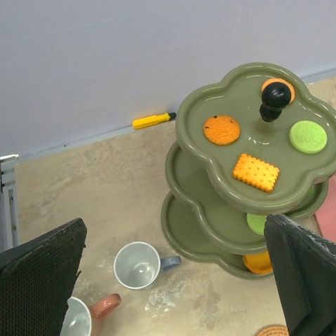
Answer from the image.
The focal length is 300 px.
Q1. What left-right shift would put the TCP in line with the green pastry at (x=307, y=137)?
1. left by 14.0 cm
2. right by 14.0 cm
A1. 2.

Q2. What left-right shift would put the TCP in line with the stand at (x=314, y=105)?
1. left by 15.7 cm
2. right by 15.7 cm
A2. 2.

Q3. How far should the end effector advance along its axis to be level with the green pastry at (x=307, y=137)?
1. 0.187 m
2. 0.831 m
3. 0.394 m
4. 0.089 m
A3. 1.

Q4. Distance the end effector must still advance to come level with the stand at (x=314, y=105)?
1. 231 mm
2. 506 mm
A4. 1.

